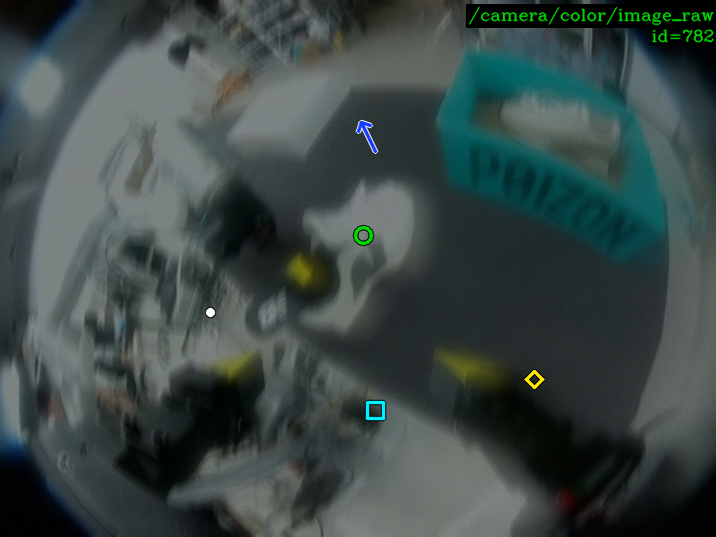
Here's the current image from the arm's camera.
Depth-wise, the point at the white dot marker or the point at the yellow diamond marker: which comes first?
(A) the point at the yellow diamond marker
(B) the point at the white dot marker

A

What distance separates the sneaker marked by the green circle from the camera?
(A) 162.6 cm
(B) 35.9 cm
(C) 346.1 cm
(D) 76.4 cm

B

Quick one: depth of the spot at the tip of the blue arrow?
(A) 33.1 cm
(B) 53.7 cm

B

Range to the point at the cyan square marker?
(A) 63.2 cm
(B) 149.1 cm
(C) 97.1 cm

C

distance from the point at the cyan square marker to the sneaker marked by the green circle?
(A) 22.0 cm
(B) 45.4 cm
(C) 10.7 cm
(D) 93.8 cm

D

